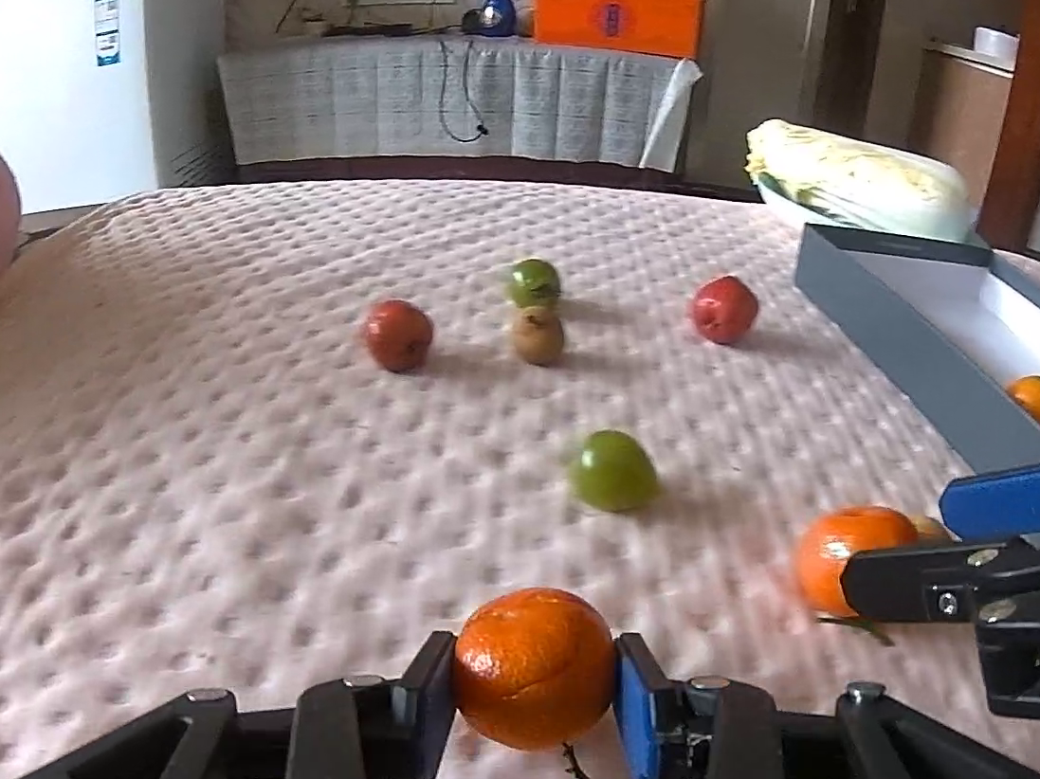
If an ultrasonic sensor beside the lens pinged both, which echo would return last: the tangerine at (x=535, y=640) or the green fruit at (x=535, y=281)?
A) the green fruit
B) the tangerine
Answer: A
Suppose a leash fixed at the camera lets a toy go as far as the tangerine at (x=535, y=640) at most. Could the toy get to the green fruit at (x=535, y=281)?
A) no
B) yes
Answer: A
If this image were a map with north pointing down, which of the tangerine at (x=535, y=640) or the green apple at (x=612, y=471) would lie further north?
A) the green apple
B) the tangerine
Answer: B
